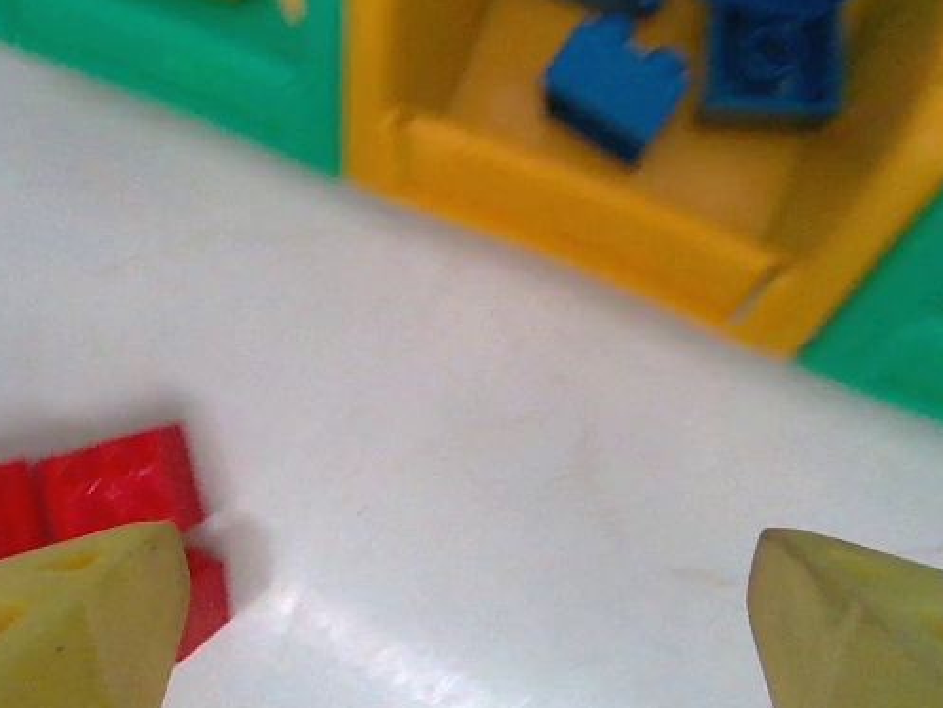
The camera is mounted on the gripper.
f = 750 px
For alignment with the orange bin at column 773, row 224, would you move the gripper left or right?
Answer: Right
For alignment with the red lego at column 131, row 477, would you move the gripper left or right?
Answer: Left
For alignment with the blue brick at column 611, row 92, would you move the gripper left or right?
Answer: Right
How far forward along the gripper's axis does the red lego at column 131, row 477 sit relative to the gripper's fingertips, in metres?
Answer: 0.095 m
How far forward of the tool tip is the orange bin, along the tool axis, in metres?
Answer: 0.122 m
